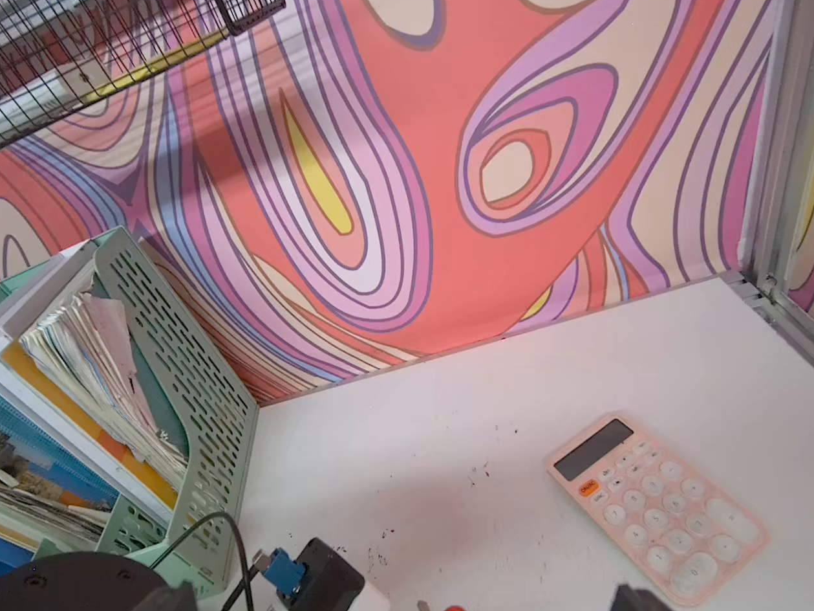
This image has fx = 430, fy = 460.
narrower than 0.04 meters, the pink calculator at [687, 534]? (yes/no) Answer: No.
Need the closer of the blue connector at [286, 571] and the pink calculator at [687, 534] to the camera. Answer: The blue connector.
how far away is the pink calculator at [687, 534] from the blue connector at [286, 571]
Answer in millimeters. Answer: 289 millimeters.
